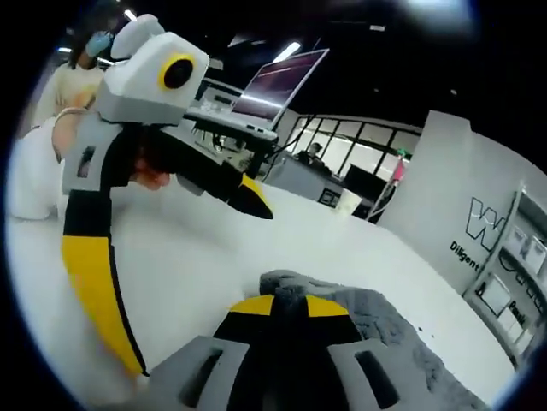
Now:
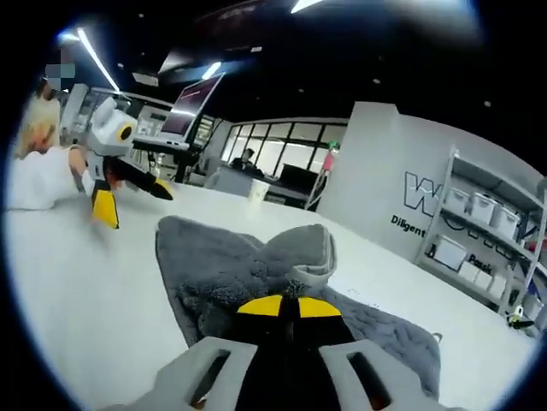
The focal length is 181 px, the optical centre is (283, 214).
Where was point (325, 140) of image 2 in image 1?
[394, 146]
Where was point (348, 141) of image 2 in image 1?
[420, 153]
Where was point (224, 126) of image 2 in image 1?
[290, 115]
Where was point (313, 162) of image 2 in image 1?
[380, 167]
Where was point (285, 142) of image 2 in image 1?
[353, 142]
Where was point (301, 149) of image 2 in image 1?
[369, 151]
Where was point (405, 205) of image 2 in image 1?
[466, 232]
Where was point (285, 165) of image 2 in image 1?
[352, 166]
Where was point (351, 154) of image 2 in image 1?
[422, 167]
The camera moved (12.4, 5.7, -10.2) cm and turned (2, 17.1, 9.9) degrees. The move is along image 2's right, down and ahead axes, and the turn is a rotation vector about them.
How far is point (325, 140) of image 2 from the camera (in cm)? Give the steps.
Same point in image 1: (394, 146)
Lens distortion: too large to triangulate
Estimated depth: about 361.1 cm
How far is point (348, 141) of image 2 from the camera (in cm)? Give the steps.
Same point in image 1: (420, 153)
Lens distortion: too large to triangulate
Estimated depth: about 255.0 cm
